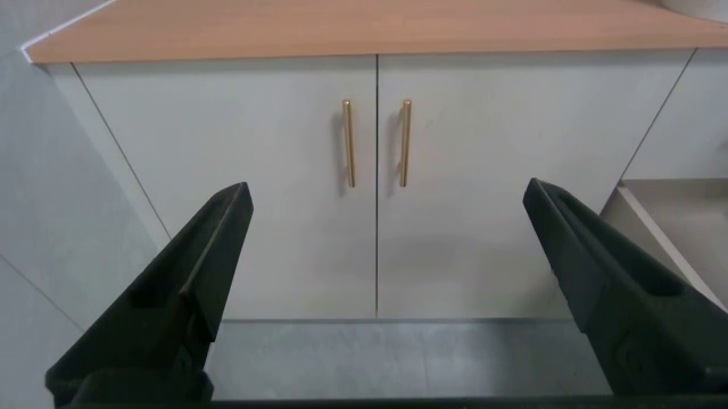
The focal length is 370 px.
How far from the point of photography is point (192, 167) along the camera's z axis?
1.898 ft

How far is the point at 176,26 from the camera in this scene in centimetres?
45.3

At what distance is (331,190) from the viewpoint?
61.2 centimetres

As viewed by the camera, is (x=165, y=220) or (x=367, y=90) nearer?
(x=367, y=90)

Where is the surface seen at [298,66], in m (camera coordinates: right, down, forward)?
(-0.077, -0.179, 0.465)

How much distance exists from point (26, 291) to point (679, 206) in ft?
3.250

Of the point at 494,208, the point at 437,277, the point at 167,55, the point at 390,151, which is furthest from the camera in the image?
the point at 437,277

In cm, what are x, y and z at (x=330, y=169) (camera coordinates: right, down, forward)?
(-4.6, -6.1, 58.1)

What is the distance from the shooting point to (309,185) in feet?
1.982

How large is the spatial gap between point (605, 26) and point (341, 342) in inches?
33.34

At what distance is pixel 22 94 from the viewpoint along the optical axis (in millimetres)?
450

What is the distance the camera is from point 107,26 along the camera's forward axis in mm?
453

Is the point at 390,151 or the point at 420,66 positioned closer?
the point at 420,66

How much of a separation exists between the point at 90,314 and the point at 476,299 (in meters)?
0.733

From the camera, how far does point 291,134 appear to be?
0.536 meters

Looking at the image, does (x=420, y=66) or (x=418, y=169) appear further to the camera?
(x=418, y=169)

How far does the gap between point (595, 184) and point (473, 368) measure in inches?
21.41

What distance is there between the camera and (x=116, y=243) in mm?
604

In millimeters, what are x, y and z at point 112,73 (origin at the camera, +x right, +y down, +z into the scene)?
(-321, -176, 475)

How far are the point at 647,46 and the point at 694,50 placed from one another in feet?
0.256

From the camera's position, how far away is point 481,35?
428 mm

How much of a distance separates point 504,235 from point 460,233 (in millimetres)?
85

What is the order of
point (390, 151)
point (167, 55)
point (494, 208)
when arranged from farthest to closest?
1. point (494, 208)
2. point (390, 151)
3. point (167, 55)
